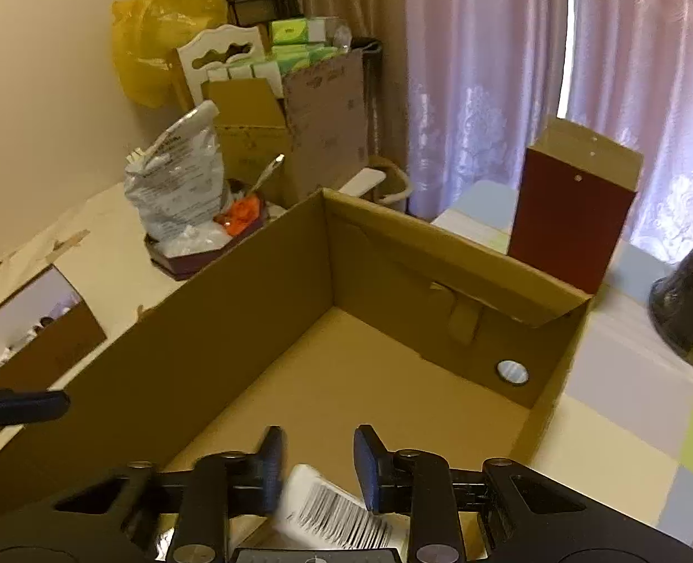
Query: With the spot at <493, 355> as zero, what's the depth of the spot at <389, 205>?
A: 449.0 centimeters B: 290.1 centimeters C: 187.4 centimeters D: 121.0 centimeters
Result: D
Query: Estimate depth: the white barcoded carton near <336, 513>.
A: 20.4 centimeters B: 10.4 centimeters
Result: B
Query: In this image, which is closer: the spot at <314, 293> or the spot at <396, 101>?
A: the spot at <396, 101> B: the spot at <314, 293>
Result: B
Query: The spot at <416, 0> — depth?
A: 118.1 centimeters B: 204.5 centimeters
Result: A
